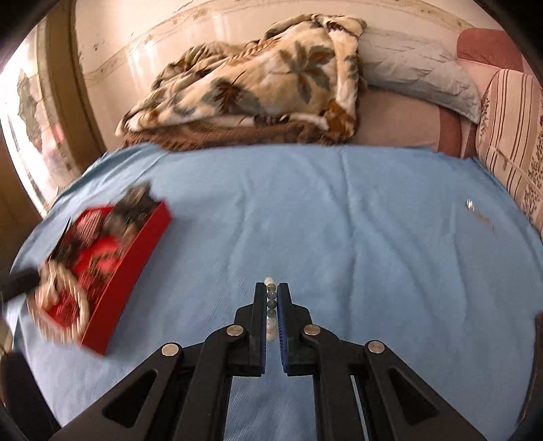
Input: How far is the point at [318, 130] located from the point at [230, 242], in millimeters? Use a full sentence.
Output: A straight line from the point at [318, 130] to the point at [230, 242] would be 364 millimeters long.
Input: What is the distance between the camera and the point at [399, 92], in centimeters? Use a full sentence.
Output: Measured from the camera, the point at [399, 92] is 34.7 centimeters away.
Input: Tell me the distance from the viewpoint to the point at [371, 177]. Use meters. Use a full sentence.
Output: Seen from the camera, the point at [371, 177] lies at a depth of 0.326 meters.
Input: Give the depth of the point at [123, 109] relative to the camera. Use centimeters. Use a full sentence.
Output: The point at [123, 109] lies at roughly 83.4 centimeters from the camera.
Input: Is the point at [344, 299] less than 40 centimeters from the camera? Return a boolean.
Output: true
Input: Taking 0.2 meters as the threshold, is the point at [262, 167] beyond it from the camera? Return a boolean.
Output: true
